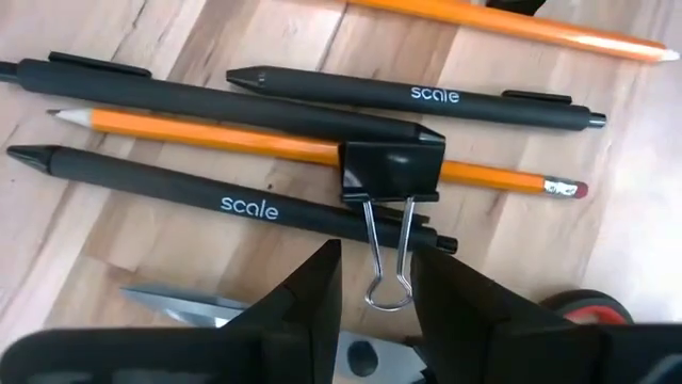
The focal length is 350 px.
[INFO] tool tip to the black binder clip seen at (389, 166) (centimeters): 2.6
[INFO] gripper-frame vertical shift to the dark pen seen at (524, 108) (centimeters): 4.0 up
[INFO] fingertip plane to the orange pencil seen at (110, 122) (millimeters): 13
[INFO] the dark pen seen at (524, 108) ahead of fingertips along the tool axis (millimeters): 37
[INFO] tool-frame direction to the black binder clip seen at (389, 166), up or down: up
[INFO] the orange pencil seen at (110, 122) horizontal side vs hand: left
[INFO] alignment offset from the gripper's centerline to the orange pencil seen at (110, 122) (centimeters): 8.5 left, 3.8 up
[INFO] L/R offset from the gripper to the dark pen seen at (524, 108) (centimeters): 5.6 right
